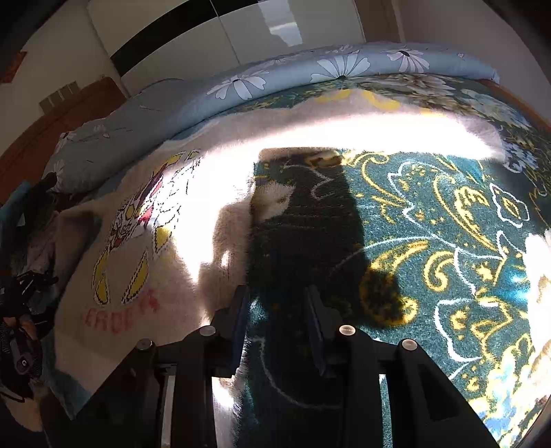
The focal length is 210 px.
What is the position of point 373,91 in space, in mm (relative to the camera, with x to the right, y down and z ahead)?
(183, -271, 293)

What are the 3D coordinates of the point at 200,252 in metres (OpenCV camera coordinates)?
(-0.058, 0.012, 0.159)

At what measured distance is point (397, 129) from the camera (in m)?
0.172

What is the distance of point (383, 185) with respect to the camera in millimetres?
149

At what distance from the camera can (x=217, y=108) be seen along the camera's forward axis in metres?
0.447

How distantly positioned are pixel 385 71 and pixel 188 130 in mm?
531

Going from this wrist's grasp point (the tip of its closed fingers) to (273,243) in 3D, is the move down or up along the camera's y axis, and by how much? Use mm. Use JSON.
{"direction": "up", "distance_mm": 32}

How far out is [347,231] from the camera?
0.138 meters

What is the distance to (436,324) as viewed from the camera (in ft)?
0.276

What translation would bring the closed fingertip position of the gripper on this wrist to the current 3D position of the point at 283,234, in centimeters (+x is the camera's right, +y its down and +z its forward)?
(0.6, -3.9, 2.7)

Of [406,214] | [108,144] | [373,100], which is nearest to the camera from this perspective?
[406,214]

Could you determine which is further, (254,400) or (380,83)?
(380,83)

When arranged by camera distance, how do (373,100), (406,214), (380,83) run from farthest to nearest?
(380,83), (373,100), (406,214)

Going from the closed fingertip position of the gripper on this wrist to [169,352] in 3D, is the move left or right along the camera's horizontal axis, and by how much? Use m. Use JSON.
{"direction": "left", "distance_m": 0.042}

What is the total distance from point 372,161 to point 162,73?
198.4cm

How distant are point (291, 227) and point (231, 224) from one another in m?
0.052

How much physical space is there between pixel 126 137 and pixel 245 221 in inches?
33.86

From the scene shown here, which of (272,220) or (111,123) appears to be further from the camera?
(111,123)

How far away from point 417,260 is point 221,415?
0.151 metres

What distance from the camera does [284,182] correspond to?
19.4 centimetres

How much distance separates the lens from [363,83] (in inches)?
13.19

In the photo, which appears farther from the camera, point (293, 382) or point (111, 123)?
point (111, 123)

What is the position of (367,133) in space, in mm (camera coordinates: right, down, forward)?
(95, -107, 184)

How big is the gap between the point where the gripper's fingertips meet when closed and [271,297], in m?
0.003

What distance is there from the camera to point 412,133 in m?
0.166

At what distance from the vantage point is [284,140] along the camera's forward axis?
0.733 feet

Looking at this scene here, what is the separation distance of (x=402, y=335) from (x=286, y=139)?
0.218 meters
